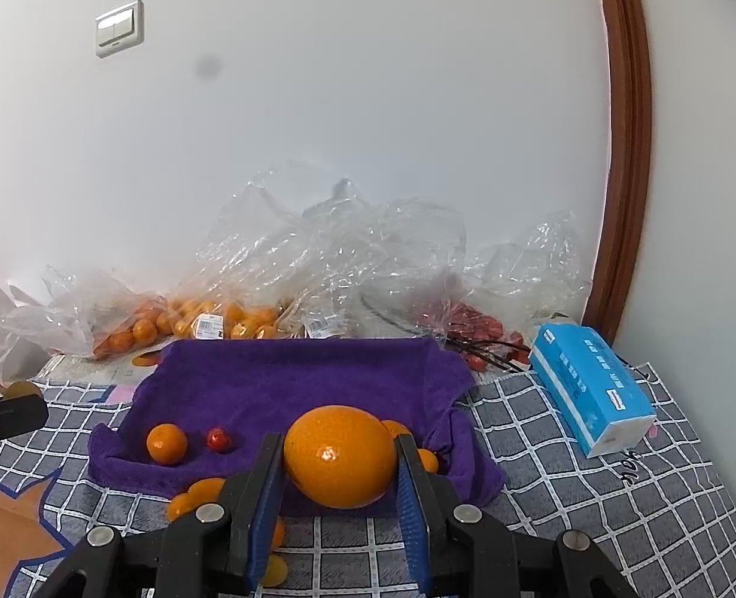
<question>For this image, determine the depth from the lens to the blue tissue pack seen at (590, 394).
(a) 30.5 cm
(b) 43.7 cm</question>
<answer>a</answer>
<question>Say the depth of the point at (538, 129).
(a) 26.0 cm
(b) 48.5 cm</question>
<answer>b</answer>
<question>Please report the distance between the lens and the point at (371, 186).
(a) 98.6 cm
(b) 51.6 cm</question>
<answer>b</answer>
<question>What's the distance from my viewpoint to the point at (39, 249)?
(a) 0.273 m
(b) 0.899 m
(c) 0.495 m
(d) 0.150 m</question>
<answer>c</answer>
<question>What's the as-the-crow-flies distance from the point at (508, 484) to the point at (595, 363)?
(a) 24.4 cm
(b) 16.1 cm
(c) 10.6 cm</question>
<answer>b</answer>
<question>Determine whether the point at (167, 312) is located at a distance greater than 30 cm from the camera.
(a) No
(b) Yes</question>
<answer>b</answer>
